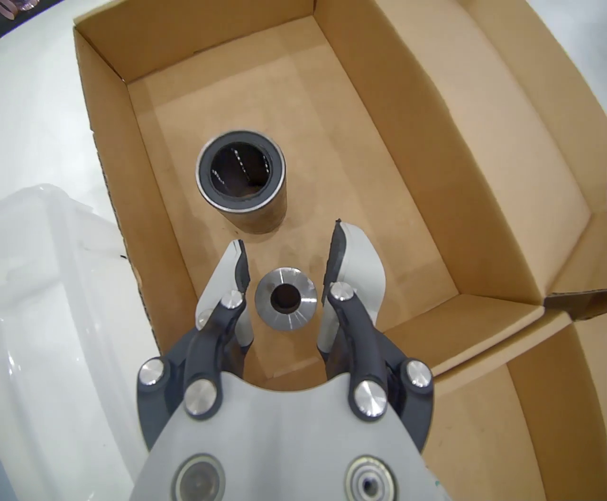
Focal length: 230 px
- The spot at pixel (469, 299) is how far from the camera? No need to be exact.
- I'd say 7 inches.
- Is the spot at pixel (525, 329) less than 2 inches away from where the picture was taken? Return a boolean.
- false
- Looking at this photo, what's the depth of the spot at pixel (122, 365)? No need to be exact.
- 7 inches, roughly.
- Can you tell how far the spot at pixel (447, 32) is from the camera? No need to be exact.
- Approximately 7 inches.
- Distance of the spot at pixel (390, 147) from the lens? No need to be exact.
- Estimated at 8 inches.
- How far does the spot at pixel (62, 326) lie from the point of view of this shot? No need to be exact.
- It's 7 inches away.
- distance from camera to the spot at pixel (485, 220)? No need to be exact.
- Close to 5 inches.
